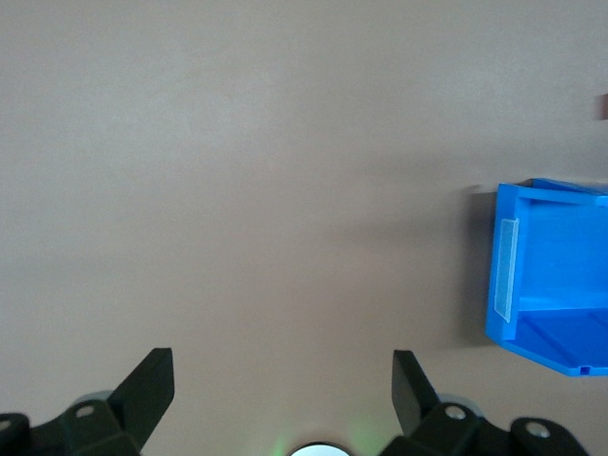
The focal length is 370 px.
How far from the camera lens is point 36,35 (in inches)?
21.08

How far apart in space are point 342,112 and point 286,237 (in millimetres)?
208

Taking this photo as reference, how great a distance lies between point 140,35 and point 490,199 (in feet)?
1.866

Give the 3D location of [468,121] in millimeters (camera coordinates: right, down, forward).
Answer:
(242, -156, 545)

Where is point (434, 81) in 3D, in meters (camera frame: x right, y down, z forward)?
(0.187, -0.210, 0.533)

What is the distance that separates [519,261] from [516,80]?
0.259 meters

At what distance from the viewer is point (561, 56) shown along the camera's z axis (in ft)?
1.708

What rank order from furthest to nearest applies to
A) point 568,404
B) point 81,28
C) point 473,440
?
point 568,404 > point 81,28 > point 473,440

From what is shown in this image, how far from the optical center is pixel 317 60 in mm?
531

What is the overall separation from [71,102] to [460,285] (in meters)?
0.665

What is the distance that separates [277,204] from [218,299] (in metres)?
0.191

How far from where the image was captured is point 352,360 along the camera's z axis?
642 millimetres

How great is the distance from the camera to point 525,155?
1.815 feet

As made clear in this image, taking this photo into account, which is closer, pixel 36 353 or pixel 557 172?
pixel 557 172

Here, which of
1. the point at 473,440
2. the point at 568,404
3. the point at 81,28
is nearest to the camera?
the point at 473,440

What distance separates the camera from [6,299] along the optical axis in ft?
2.076

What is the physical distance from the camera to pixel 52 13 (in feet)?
1.734

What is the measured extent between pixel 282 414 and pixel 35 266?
495mm

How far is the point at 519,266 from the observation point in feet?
1.725

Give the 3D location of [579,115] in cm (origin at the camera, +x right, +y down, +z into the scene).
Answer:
(40.2, -16.3, 53.8)

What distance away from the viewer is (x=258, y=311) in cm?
62.5

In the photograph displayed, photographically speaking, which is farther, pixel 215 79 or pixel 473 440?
pixel 215 79
